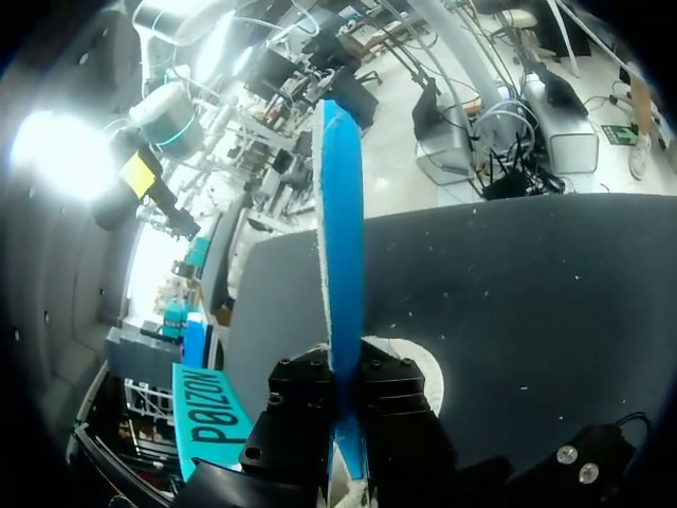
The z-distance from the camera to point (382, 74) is 2046 millimetres.
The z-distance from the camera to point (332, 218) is 64 millimetres.
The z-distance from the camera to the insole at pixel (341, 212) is 64 millimetres.
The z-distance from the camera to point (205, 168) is 1601 millimetres.
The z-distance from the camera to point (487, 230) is 147 millimetres.
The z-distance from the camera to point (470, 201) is 814 millimetres.
